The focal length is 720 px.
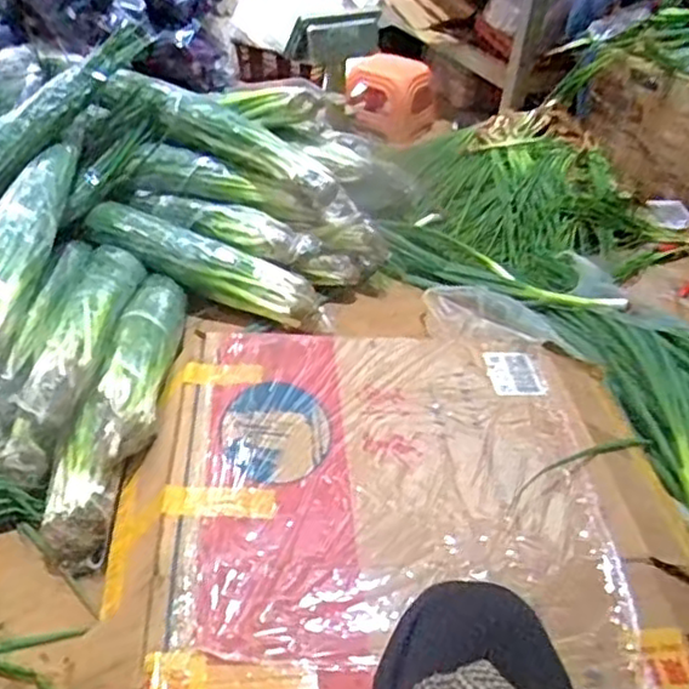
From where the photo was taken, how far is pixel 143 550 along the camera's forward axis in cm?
85.9

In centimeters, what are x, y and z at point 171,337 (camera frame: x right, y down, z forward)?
(-29.1, -1.1, 122.5)

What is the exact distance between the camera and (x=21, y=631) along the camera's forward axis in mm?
894

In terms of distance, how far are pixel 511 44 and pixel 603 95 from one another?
1.228 feet

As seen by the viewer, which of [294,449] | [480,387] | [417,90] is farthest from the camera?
[417,90]

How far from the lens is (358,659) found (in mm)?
737

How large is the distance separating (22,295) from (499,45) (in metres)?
1.652

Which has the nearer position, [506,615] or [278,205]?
[506,615]

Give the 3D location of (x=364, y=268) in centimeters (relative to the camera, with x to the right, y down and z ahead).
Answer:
(4.5, -16.7, 160.1)

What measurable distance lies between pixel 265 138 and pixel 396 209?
41.3 cm

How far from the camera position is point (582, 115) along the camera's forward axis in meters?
1.954

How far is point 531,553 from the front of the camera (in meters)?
0.850

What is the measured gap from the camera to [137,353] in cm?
110.0

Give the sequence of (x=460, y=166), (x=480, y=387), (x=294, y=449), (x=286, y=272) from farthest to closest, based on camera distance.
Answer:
(x=460, y=166), (x=286, y=272), (x=480, y=387), (x=294, y=449)

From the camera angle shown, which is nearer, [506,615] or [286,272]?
[506,615]

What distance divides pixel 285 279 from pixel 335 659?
866 mm

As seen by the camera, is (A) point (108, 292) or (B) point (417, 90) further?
(B) point (417, 90)

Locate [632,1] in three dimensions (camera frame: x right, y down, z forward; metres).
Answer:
(0.818, -0.971, 2.059)

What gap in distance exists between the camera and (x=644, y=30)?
183.8 cm

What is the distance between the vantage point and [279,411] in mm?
1030

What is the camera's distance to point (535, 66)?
2137mm

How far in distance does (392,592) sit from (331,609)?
0.070m

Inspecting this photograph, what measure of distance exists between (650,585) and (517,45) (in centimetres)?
171.9
